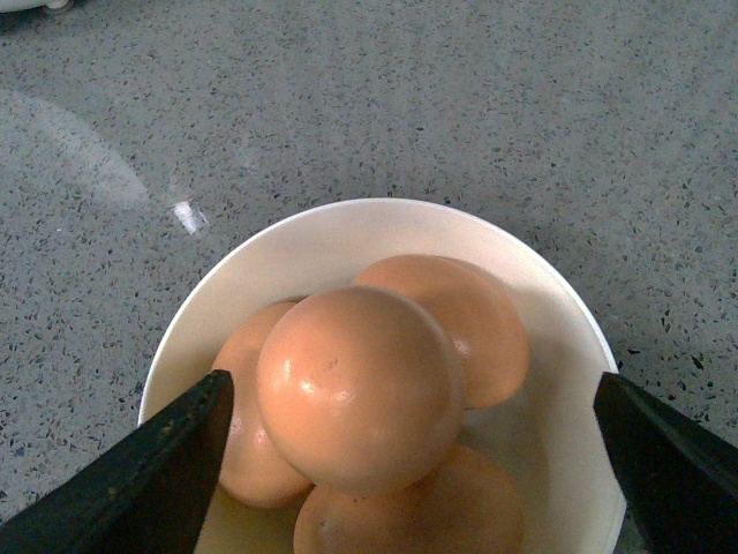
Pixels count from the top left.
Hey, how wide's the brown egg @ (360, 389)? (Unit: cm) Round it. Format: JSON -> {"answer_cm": 4}
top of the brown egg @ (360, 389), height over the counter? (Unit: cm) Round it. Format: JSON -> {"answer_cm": 8}
